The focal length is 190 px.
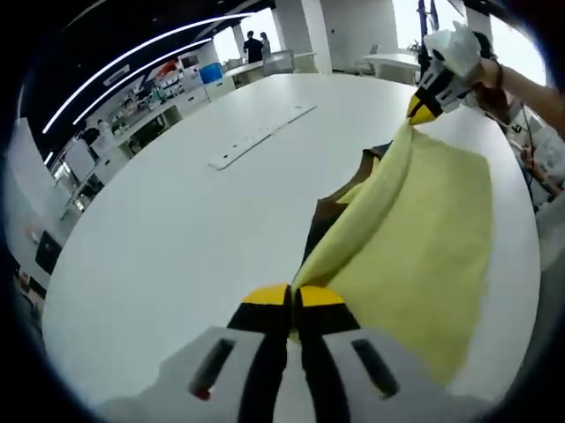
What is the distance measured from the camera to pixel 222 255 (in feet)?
0.64

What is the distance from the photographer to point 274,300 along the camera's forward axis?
0.299ft

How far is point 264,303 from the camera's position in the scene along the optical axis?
8.9 centimetres

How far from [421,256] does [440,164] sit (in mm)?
165

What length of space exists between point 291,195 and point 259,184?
5.4cm

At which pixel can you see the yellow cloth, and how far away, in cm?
(415, 238), 15.4 cm

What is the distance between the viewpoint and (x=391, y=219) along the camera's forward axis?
0.17 metres

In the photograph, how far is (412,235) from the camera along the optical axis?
6.18 inches

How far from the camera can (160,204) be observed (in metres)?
0.28

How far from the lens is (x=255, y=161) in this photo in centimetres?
30.0

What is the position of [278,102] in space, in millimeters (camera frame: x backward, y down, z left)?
(-492, -313, 36)

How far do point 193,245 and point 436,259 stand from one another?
276mm

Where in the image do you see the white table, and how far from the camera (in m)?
(177, 220), 0.246 m

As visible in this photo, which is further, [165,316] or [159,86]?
[159,86]

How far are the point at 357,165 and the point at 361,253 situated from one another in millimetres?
141

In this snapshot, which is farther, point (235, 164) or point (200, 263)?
point (235, 164)

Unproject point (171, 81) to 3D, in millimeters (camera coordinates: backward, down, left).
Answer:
(-3858, -3892, 3675)

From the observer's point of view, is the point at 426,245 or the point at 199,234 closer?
the point at 426,245

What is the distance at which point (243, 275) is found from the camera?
0.571 ft
